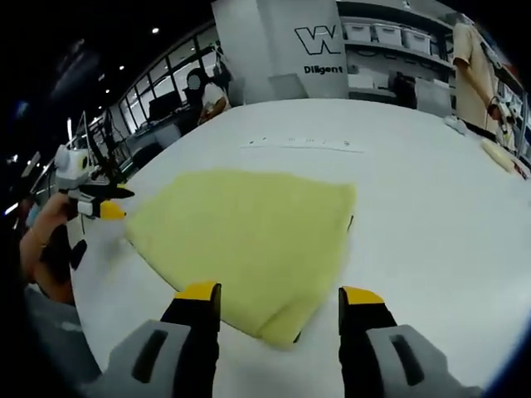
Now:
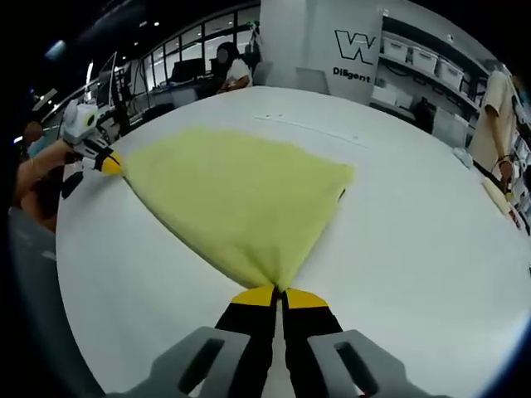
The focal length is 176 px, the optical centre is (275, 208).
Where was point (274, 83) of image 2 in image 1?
[251, 99]
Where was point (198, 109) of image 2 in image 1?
[183, 148]
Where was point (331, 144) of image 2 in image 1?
[325, 159]
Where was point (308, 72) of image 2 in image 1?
[280, 79]
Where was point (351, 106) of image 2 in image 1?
[332, 105]
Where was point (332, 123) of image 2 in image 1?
[319, 133]
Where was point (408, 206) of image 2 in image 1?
[418, 208]
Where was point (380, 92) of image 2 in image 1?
[355, 79]
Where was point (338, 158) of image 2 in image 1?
[336, 175]
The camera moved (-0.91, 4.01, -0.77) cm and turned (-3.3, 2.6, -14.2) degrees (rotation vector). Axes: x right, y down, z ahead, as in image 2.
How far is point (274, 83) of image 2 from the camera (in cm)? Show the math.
In image 1: (251, 99)
Lens distortion: too large to triangulate
Estimated depth: about 158.5 cm
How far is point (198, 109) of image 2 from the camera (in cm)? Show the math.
In image 1: (183, 148)
Lens distortion: too large to triangulate
Estimated depth: about 52.4 cm
